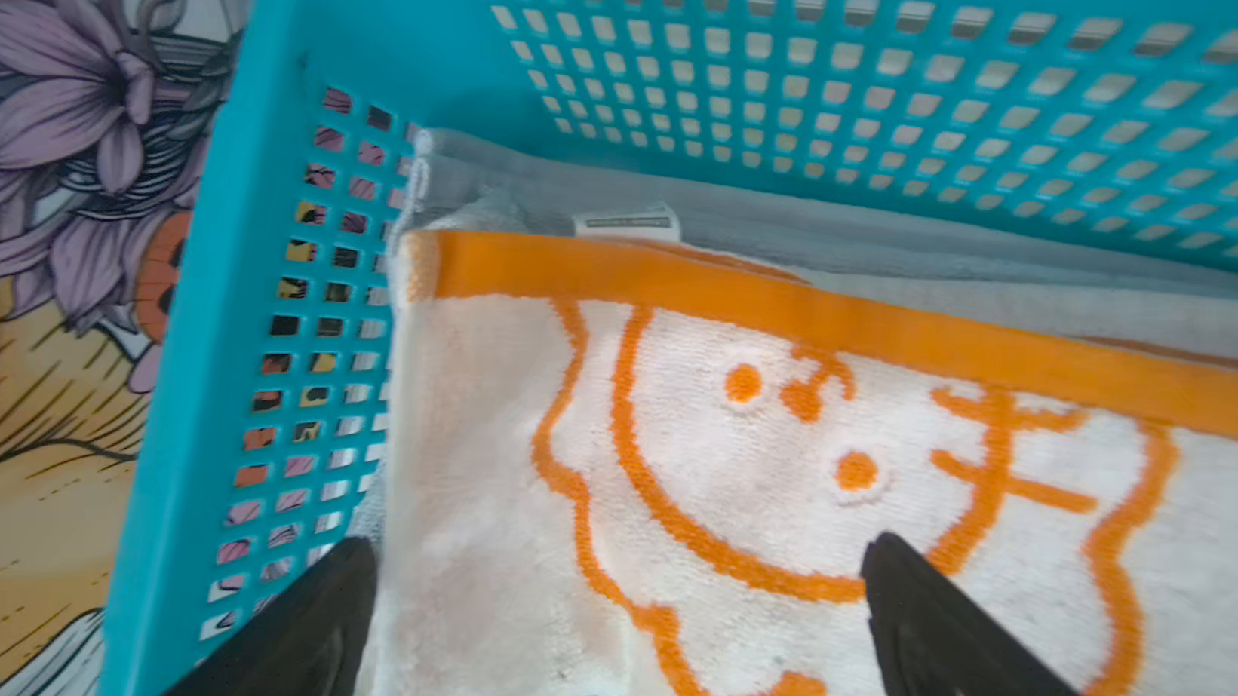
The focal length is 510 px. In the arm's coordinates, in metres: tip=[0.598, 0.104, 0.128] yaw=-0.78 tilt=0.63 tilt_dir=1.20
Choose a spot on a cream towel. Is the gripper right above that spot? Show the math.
Cream towel: at (667, 429)
Spot straight below the gripper: (670, 488)
Offset right in the image ≈ 0.000 m
Offset up in the image ≈ 0.016 m
Image right, in the arm's axes = (cos(yaw), sin(yaw)) = (cos(-0.78), sin(-0.78)) = (0.711, -0.703)
Image up, in the arm's axes = (-sin(yaw), cos(yaw)) = (0.703, 0.711)
Move = offset right × image right + offset up × image up = 0.000 × (0.711, -0.703) + 0.016 × (0.703, 0.711) = (0.011, 0.011) m
Goal = tip + move = (0.598, 0.104) + (0.011, 0.011) = (0.609, 0.115) m
Distance to move = √(0.011² + 0.011²) = 0.016 m
Lined up (within 0.02 m)? 0.016 < 0.02, so yes
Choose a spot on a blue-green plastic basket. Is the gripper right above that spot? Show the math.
Blue-green plastic basket: at (1064, 55)
Spot straight below the gripper: (670, 488)
Offset right in the image ≈ 0.089 m
Offset up in the image ≈ 0.092 m
Image right, in the arm's axes = (cos(yaw), sin(yaw)) = (cos(-0.78), sin(-0.78)) = (0.711, -0.703)
Image up, in the arm's axes = (-sin(yaw), cos(yaw)) = (0.703, 0.711)
Move = offset right × image right + offset up × image up = 0.089 × (0.711, -0.703) + 0.092 × (0.703, 0.711) = (0.128, 0.003) m
Goal = tip + move = (0.598, 0.104) + (0.128, 0.003) = (0.726, 0.107) m
Distance to move = √(0.128² + 0.003²) = 0.128 m
Lined up (within 0.02 m)? 0.128 ≥ 0.02, so no
